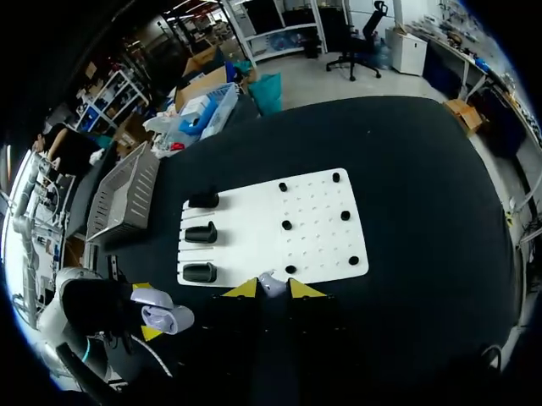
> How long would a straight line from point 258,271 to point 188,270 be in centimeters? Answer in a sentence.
Taking depth into account, point 258,271 and point 188,270 are 10.6cm apart.
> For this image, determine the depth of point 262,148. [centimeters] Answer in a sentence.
The scene depth at point 262,148 is 32.5cm.
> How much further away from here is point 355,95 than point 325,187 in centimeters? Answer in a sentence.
Behind point 325,187, at a greater camera distance, sits point 355,95, by 110.7cm.
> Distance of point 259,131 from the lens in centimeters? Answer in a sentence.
Point 259,131 is at a depth of 34.7cm.
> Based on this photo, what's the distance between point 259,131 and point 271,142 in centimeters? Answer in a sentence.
The estimated distance from point 271,142 to point 259,131 is 4.9cm.
